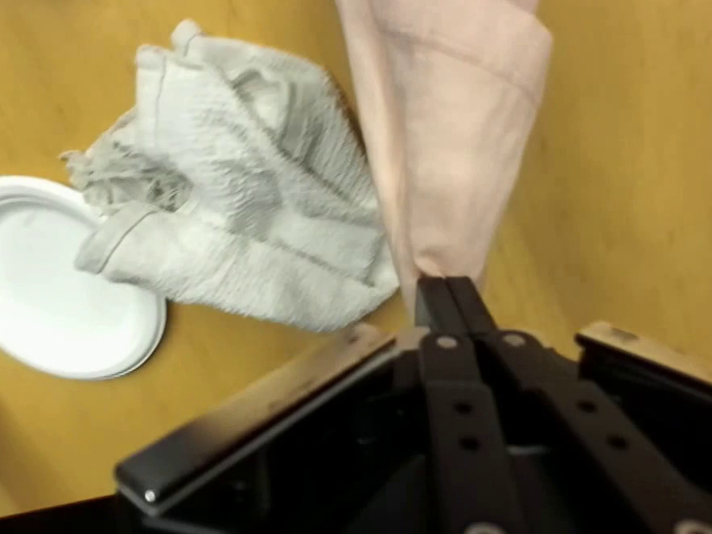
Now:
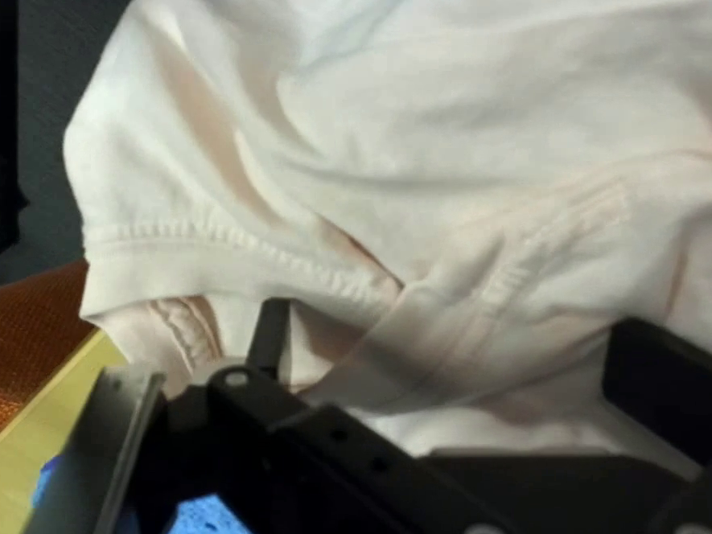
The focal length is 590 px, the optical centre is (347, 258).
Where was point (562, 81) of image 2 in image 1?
out of view
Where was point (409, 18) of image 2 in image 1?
out of view
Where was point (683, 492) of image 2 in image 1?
on the gripper
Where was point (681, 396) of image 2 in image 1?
on the gripper
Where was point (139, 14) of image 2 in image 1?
out of view
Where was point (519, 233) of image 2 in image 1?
out of view
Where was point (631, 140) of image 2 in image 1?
out of view
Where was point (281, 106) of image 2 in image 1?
out of view
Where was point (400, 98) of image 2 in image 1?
out of view
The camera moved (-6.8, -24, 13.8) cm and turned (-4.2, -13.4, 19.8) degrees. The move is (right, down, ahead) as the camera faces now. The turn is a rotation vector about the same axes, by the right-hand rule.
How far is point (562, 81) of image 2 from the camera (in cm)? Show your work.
In image 1: out of view, so can't triangulate
Estimated depth ≈ 12.7 cm
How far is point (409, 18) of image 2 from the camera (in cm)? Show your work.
In image 1: out of view, so can't triangulate
Estimated depth ≈ 13.0 cm
